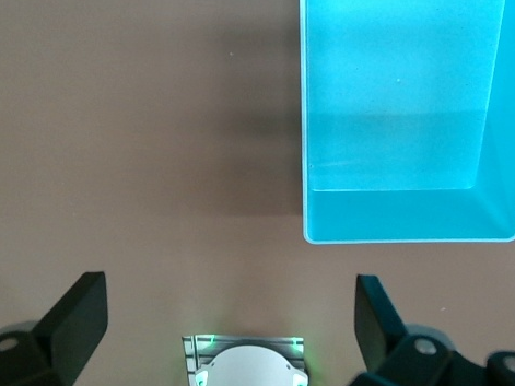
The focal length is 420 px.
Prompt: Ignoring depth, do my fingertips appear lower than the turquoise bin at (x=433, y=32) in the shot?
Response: Yes.

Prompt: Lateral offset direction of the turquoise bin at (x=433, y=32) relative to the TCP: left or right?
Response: Right.

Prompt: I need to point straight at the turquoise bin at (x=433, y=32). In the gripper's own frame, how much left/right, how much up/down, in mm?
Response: Right 211 millimetres and up 136 millimetres.

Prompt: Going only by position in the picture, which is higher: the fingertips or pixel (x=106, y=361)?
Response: The fingertips.

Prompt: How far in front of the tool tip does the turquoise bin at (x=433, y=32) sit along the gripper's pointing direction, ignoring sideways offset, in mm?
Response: ~338 millimetres.

